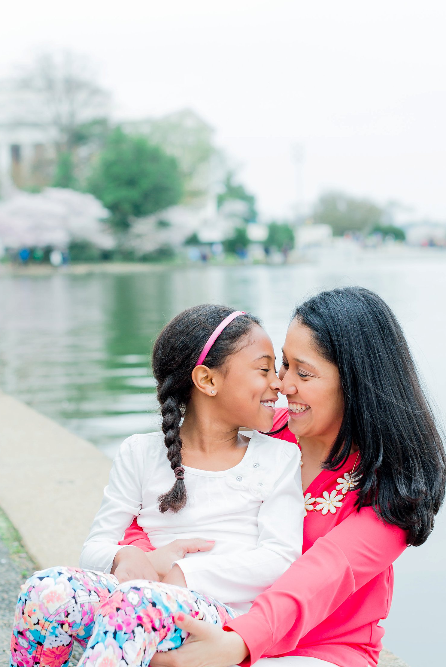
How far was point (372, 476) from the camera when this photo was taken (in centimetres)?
220

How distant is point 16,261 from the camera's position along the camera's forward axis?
147 feet

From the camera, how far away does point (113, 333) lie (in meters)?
13.6

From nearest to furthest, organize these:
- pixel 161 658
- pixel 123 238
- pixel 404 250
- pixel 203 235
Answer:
pixel 161 658 < pixel 123 238 < pixel 203 235 < pixel 404 250

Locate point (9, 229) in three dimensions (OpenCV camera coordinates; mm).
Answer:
(-9947, -4820, 42854)

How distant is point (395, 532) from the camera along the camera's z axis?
7.15 ft

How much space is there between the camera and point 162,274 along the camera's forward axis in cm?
3896

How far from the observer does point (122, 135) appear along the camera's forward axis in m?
48.9

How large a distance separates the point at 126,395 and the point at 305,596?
6.33 meters

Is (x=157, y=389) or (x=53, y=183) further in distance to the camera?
(x=53, y=183)

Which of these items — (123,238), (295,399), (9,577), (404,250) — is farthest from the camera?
(404,250)

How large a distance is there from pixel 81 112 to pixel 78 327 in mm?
49289

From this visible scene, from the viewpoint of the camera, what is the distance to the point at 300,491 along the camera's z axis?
2315 mm

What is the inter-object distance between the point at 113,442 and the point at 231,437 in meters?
3.97

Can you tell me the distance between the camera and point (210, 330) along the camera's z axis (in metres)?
2.40

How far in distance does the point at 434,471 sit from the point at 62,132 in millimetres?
61315

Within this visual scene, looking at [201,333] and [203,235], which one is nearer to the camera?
[201,333]

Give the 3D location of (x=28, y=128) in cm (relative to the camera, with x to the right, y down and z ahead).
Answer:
(-1460, -1536, 6952)

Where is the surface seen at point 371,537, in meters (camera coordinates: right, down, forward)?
(0.35, 0.48, 2.14)

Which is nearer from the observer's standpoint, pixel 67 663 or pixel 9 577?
pixel 67 663

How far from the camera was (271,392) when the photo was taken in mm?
2420

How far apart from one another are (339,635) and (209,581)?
343 mm

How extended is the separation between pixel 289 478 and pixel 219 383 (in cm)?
31
